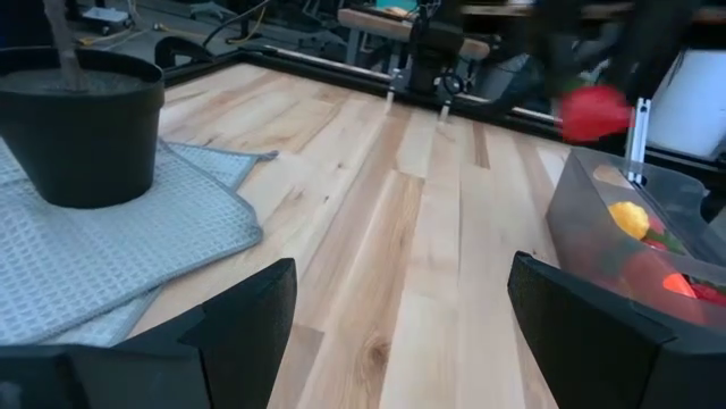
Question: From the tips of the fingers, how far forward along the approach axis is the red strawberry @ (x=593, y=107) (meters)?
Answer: 0.15 meters from the fingertips.

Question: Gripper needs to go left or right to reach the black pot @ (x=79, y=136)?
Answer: Left for the black pot @ (x=79, y=136).

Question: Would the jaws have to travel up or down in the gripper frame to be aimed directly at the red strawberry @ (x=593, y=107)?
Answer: Shift up.

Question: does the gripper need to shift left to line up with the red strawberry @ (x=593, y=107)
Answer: no

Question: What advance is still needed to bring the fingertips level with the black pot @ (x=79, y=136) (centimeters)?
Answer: About 16 centimeters along the axis.

